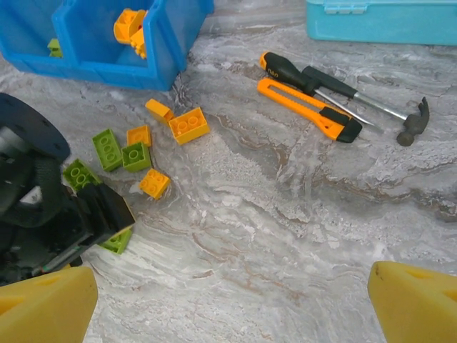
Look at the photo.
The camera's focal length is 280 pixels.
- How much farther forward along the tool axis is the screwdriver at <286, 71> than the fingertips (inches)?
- 13.2 inches
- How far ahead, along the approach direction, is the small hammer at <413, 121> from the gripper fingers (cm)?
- 25.1 centimetres
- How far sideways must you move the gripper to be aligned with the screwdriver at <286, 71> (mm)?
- right 79 millimetres
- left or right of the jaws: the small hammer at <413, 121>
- right
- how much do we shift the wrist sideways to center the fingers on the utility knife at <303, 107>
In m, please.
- right 0.098 metres
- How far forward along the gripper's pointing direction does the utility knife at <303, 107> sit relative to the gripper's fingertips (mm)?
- 297 millimetres
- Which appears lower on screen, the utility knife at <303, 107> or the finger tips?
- the finger tips
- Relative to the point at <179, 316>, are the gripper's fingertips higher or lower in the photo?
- higher
